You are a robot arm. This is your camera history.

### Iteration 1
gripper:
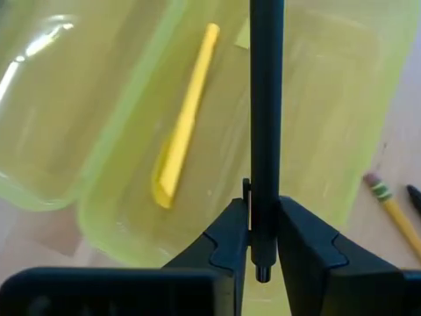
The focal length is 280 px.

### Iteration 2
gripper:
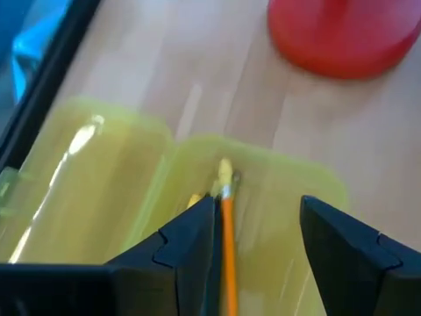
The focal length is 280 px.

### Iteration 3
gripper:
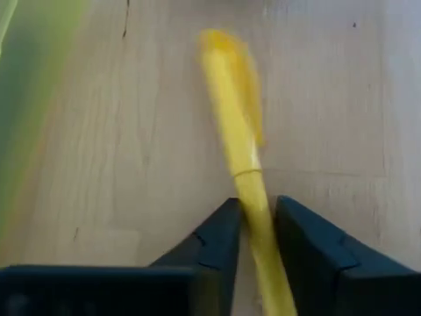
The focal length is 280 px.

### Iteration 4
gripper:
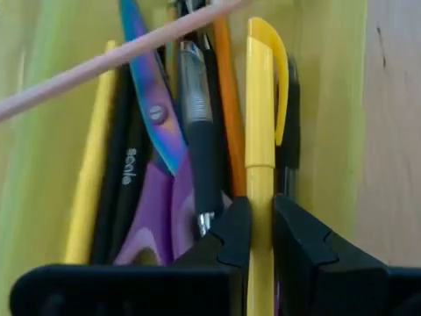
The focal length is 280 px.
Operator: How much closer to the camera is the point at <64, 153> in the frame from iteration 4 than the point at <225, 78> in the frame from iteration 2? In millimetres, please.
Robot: 127
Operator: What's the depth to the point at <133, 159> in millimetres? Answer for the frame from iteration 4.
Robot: 147
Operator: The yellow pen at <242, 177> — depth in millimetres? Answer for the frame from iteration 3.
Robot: 96
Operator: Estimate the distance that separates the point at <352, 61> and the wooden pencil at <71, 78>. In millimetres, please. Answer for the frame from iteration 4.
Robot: 139
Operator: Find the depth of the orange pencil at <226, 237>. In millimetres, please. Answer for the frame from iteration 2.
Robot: 237
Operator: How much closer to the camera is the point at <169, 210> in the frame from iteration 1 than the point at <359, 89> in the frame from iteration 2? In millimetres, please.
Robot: 69
